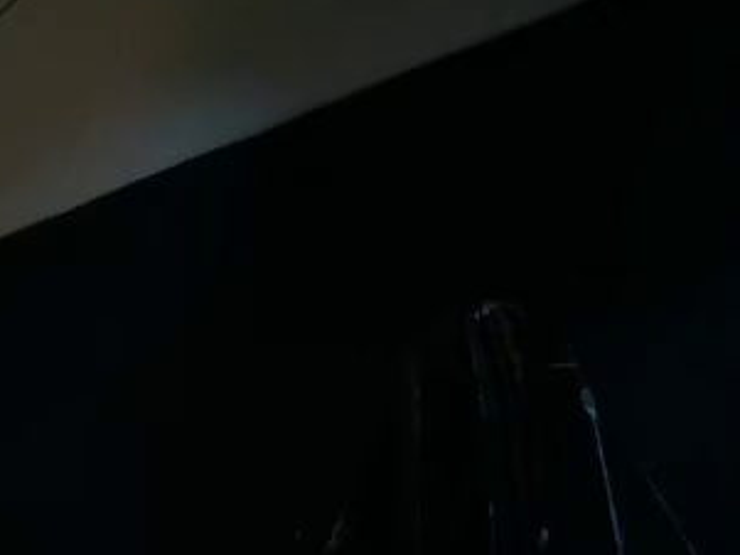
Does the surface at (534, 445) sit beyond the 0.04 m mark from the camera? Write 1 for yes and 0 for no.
1
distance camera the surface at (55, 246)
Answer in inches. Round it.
It's 30 in away.
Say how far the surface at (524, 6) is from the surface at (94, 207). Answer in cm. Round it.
Best guess: 35 cm.
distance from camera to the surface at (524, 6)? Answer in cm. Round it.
That's 71 cm.
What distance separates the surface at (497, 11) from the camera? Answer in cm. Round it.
Depth: 71 cm.
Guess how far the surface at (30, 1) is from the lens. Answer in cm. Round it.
Roughly 78 cm.
